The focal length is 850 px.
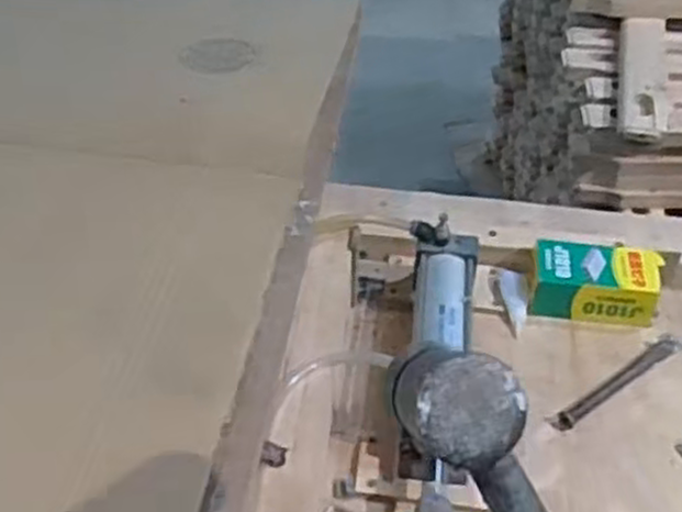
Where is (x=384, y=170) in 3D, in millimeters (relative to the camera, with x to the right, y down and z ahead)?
(114, -221, 2215)

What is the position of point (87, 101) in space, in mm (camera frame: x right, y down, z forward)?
(-248, -151, 830)

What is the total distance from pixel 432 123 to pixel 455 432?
6.301 feet

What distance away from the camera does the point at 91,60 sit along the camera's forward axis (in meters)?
0.872

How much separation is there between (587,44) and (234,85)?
2.444 feet

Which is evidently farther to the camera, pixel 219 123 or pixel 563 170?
pixel 563 170

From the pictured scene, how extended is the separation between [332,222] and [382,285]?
99 millimetres

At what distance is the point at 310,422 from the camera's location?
68.2cm

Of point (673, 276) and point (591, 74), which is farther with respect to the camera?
point (591, 74)

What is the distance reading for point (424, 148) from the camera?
7.248 feet

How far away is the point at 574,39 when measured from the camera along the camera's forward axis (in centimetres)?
138.0

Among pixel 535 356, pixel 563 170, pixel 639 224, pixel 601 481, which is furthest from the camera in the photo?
pixel 563 170

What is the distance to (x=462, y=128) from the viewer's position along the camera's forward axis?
2206mm

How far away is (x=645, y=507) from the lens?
0.725 m

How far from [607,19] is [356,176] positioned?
3.061 feet

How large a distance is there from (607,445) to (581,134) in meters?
0.629

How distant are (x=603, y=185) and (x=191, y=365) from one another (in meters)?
0.858

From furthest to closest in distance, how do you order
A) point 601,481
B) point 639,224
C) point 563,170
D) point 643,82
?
point 563,170
point 643,82
point 639,224
point 601,481

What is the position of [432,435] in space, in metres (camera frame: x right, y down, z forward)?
(0.036, 0.071, 0.337)

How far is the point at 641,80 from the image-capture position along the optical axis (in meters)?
1.256

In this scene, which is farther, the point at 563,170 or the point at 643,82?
the point at 563,170

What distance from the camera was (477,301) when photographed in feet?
2.894

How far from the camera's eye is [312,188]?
0.791 m
